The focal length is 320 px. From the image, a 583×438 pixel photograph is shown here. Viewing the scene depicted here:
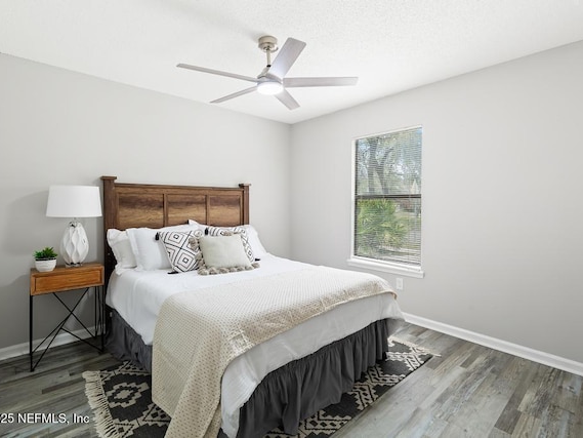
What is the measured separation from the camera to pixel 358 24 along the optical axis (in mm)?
2136

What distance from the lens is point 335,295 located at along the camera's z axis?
2.14m

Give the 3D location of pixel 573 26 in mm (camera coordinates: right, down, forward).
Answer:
(1939, -1325, 2131)

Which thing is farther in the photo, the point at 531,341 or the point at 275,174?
the point at 275,174

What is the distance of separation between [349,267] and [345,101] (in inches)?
79.6

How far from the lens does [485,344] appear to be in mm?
2839

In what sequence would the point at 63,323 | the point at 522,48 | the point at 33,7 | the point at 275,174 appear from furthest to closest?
the point at 275,174
the point at 63,323
the point at 522,48
the point at 33,7

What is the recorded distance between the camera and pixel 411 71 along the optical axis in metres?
2.87

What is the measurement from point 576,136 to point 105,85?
161 inches

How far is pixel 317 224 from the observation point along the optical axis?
14.5ft

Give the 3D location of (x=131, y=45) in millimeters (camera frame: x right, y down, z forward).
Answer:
(-1218, -1324, 2487)

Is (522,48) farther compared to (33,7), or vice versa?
(522,48)

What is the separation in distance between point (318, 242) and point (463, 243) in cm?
192

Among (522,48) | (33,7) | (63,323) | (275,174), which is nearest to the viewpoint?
(33,7)

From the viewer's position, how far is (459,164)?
3012mm

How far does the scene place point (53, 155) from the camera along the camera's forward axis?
2917mm

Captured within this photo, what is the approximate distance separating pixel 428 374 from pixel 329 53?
8.54ft

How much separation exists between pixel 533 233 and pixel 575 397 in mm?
1187

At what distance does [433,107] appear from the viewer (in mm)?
3172

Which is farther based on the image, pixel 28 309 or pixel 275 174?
pixel 275 174

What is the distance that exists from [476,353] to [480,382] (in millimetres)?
495

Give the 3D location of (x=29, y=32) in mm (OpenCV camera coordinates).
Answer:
(-1868, -1331, 2348)

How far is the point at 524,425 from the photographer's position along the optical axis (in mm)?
1832
